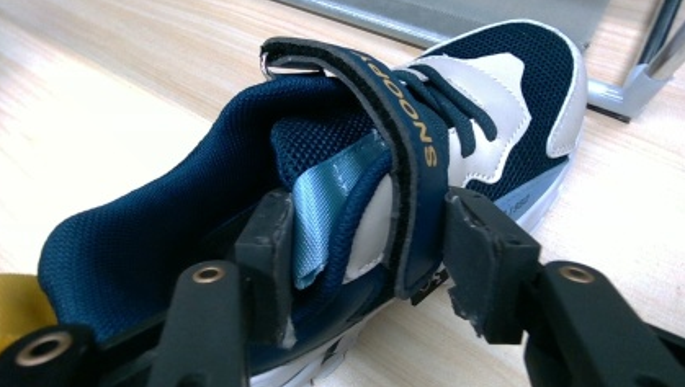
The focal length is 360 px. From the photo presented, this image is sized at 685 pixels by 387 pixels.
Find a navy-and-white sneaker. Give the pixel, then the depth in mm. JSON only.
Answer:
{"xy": [452, 126], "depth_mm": 103}

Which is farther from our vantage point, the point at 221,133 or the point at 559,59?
the point at 559,59

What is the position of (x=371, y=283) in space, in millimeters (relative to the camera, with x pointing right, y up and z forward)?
(8, -23, 91)

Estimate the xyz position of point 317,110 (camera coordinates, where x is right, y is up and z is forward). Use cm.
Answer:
(-0.7, 2.3, 9.7)

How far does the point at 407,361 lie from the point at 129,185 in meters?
0.182

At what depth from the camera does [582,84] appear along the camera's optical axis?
14.3 cm

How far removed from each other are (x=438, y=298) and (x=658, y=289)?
0.299 ft

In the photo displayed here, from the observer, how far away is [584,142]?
181 millimetres

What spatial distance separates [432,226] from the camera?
9.2 centimetres

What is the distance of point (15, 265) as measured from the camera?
0.655 feet

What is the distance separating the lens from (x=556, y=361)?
0.202ft

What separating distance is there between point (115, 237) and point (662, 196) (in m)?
0.220

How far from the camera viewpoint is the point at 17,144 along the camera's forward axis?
23.7 centimetres

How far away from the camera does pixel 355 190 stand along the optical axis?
8.4 cm

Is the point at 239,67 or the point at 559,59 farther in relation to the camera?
the point at 239,67

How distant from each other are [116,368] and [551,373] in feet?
0.249

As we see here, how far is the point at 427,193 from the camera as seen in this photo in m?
0.087

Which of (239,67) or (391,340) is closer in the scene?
(391,340)
